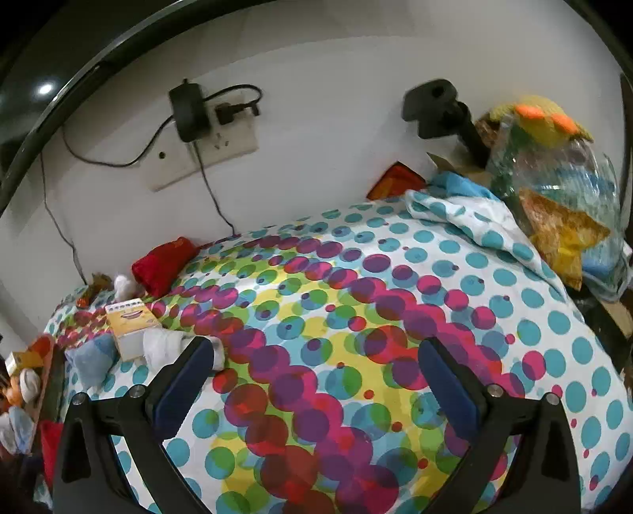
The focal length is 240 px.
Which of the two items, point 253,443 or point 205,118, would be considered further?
point 205,118

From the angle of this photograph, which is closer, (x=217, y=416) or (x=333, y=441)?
(x=333, y=441)

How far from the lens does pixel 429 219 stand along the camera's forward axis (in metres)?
0.26

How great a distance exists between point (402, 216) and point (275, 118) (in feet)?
0.67

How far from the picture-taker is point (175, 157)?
0.26 metres

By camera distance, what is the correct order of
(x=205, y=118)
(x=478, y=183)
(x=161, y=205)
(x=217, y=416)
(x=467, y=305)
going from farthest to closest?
(x=161, y=205), (x=478, y=183), (x=205, y=118), (x=467, y=305), (x=217, y=416)

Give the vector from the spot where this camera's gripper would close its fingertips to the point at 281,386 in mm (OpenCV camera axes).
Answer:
(-25, 45, 25)

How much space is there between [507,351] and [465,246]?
0.13 m

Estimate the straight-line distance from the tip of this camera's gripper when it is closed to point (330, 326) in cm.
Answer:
5.9

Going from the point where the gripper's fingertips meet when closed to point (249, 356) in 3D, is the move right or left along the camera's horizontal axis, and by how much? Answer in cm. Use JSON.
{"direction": "left", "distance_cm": 5.3}

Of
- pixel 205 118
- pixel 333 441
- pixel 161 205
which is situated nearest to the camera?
pixel 333 441

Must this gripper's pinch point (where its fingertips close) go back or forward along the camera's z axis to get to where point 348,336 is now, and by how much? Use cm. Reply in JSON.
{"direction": "forward", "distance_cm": 4.6}

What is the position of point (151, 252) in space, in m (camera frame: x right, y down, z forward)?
(-0.223, -0.022, 0.276)

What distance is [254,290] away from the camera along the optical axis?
0.24m

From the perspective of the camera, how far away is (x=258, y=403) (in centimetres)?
14.6

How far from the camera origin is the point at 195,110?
203mm

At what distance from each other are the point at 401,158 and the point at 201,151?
277mm

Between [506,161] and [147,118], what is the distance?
0.48 meters

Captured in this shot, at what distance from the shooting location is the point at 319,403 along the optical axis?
0.453 ft

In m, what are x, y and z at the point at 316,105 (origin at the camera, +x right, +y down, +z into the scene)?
(0.001, -0.206, 0.258)

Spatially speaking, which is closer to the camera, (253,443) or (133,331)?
(253,443)

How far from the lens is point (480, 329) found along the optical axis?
0.475 ft

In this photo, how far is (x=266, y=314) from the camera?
21.3 cm

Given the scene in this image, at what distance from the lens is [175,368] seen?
7.8 centimetres

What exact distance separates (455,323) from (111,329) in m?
0.31

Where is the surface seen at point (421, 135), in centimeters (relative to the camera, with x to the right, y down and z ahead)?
(14.0, -17.6, 26.5)

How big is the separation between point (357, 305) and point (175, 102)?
287 millimetres
